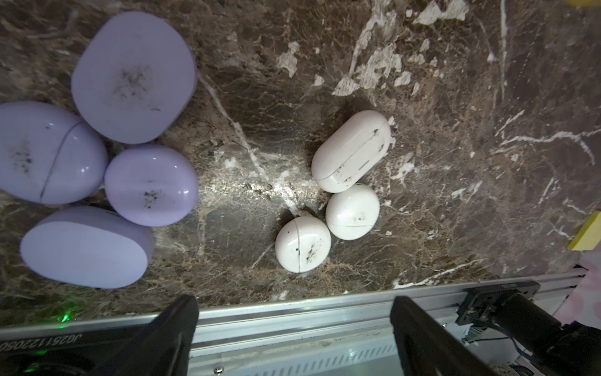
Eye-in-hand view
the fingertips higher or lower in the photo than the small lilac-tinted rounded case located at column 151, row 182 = Lower.
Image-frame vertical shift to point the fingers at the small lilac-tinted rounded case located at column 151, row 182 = Up.
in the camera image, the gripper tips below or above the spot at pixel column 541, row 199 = Below.
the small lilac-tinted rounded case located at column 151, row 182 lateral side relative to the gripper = Left.
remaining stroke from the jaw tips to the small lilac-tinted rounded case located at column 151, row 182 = 46 mm.
